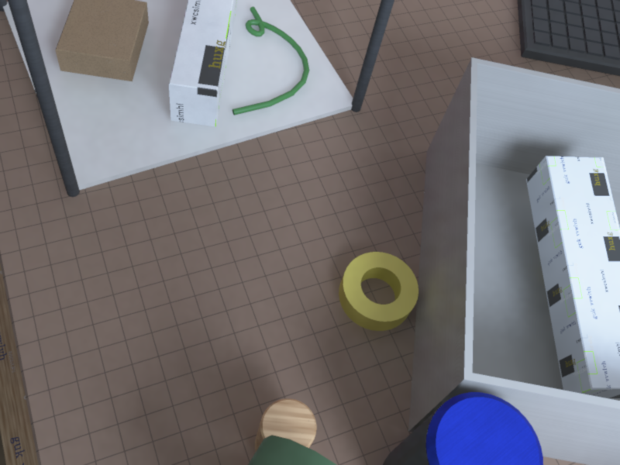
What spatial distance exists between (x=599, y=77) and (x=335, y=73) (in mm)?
286

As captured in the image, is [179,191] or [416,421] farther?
[179,191]

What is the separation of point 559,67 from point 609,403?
0.426 meters

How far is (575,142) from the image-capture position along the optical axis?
575 mm

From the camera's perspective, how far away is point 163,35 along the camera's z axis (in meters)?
0.639

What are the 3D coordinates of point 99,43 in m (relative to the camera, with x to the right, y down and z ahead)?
(-0.185, -0.166, 0.588)

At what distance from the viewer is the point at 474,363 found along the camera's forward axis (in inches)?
20.31

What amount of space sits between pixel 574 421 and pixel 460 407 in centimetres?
9.5

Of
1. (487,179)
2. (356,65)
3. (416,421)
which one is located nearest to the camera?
(416,421)

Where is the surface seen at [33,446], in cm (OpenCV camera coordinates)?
(-46.0, 35.6, 111.4)

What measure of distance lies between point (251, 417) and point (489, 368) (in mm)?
186

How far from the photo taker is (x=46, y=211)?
533 millimetres

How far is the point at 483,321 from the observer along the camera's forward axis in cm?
53.5

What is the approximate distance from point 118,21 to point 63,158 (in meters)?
0.171

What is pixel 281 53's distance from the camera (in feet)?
2.129

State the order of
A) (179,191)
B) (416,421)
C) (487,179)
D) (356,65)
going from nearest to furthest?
(416,421), (179,191), (487,179), (356,65)

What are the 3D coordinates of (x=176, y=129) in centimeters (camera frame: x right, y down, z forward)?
(-11.7, -9.0, 58.6)

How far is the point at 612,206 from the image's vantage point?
0.520 metres

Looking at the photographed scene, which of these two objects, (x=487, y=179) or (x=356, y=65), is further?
(x=356, y=65)

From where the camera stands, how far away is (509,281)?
55.8 cm

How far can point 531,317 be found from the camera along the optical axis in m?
0.543

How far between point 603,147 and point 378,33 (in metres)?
0.217
